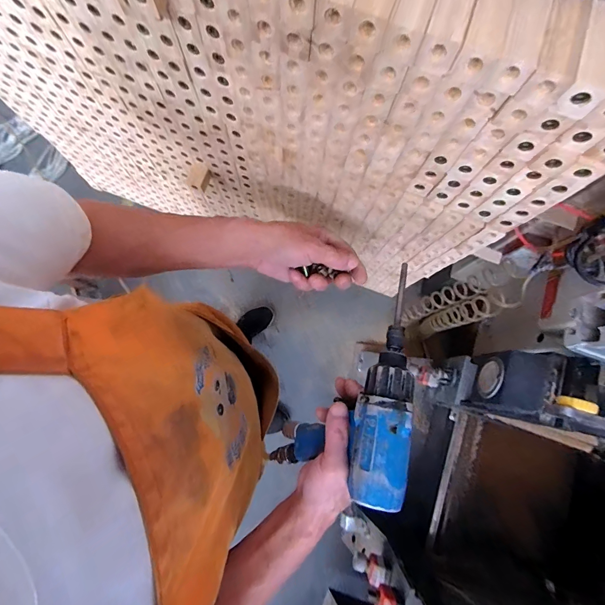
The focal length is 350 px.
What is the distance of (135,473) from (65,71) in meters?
0.494

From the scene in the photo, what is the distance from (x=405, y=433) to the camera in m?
0.311

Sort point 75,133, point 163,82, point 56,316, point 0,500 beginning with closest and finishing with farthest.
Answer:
point 0,500 → point 56,316 → point 163,82 → point 75,133

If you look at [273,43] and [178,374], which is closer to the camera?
[273,43]

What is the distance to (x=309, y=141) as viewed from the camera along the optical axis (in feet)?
1.209

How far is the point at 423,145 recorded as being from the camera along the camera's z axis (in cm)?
31.2

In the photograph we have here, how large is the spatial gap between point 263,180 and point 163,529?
1.368 ft

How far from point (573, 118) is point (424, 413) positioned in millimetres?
1360

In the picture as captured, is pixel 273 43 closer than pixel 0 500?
No

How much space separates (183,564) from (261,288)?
1.252m

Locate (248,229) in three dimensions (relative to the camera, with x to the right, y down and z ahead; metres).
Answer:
(-0.059, -0.081, 0.385)

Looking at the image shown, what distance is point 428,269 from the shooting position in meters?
0.576

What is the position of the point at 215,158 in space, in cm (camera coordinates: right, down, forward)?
(-12.2, -20.1, 48.7)

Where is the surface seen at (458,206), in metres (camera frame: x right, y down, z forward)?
(0.169, -0.104, 0.379)

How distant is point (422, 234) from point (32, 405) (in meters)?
0.437

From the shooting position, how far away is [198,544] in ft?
0.873

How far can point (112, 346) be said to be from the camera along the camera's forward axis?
0.252 meters

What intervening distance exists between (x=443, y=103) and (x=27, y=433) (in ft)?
1.102

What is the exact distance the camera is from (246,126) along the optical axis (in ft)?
1.263

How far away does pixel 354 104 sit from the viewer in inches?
11.51

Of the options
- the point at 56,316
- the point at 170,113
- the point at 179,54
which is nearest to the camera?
the point at 56,316

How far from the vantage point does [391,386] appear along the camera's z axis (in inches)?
12.72

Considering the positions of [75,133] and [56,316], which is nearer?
[56,316]
